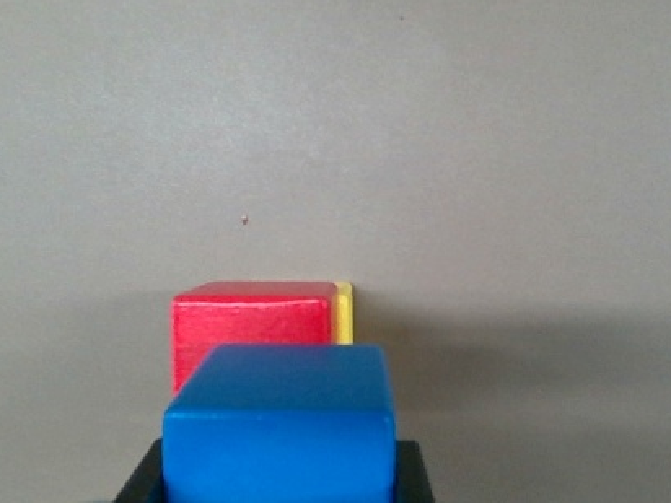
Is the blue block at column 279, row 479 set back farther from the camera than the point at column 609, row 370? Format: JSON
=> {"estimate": false}
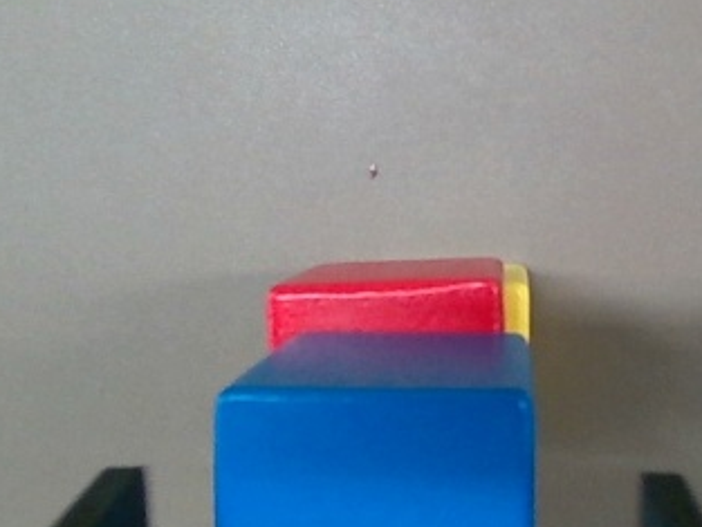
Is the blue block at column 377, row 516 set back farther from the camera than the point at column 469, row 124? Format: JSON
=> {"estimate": false}
